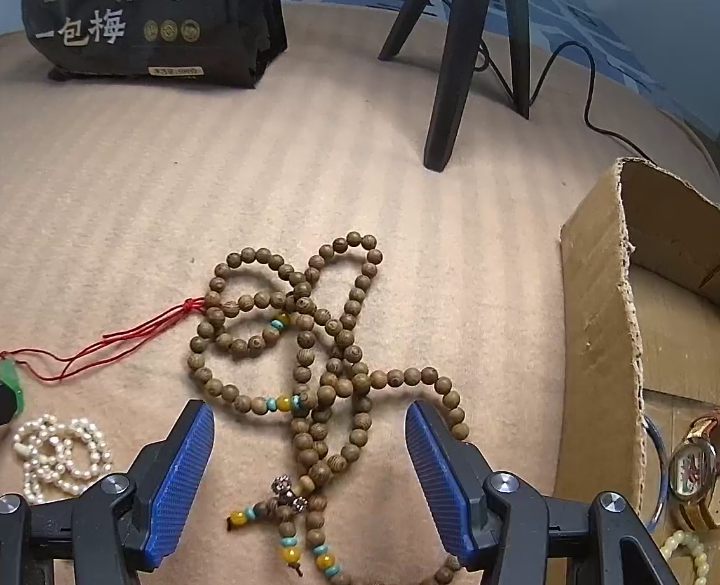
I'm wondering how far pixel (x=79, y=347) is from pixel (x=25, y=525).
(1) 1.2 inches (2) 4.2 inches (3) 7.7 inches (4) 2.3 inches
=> (2) 4.2 inches
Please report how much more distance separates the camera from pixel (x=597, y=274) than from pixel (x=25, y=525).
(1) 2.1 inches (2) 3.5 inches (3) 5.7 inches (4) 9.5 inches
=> (2) 3.5 inches
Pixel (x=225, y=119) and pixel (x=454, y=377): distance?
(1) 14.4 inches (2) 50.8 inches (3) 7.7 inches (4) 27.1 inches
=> (3) 7.7 inches
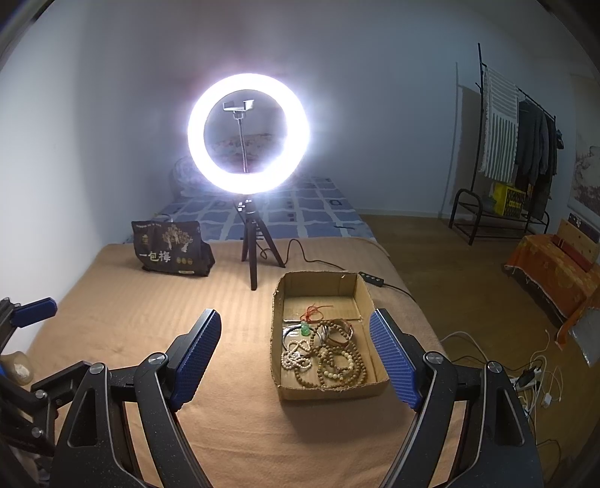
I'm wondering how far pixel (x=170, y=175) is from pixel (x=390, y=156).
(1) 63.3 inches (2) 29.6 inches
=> (1) 63.3 inches
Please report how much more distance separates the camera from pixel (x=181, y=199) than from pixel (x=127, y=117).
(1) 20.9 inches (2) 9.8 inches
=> (1) 20.9 inches
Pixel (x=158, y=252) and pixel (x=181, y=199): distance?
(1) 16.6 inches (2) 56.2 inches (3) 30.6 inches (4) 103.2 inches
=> (3) 30.6 inches
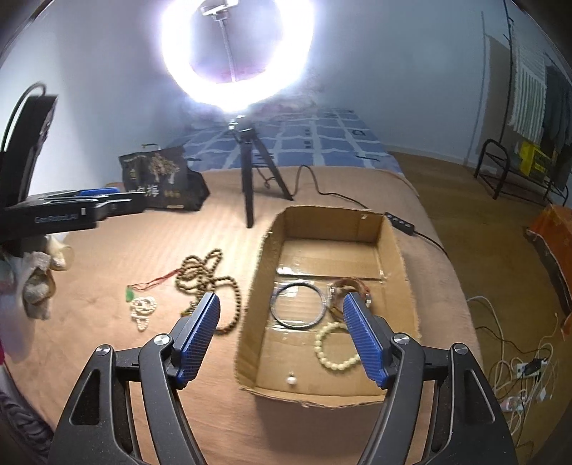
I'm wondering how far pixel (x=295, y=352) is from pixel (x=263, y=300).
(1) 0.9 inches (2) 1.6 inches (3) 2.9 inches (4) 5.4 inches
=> (3) 2.9 inches
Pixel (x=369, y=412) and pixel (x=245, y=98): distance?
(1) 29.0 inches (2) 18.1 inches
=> (2) 18.1 inches
